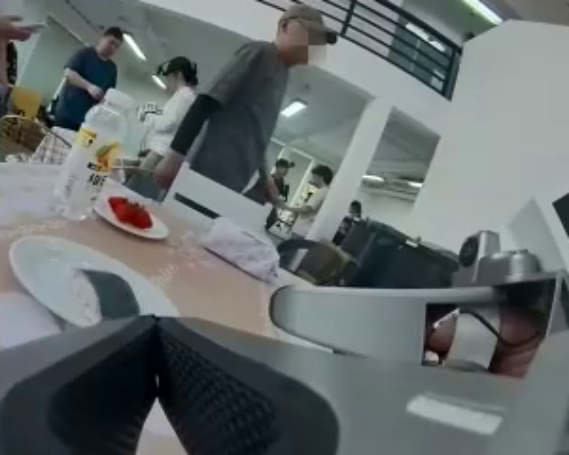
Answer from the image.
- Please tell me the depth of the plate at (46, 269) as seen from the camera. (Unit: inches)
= 7.5
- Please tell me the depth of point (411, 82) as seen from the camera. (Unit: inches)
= 133.0
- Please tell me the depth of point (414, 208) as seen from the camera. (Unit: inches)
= 139.8
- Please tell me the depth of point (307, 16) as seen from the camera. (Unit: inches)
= 42.0
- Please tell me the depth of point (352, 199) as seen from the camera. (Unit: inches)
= 135.1
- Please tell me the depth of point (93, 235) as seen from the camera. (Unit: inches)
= 12.7
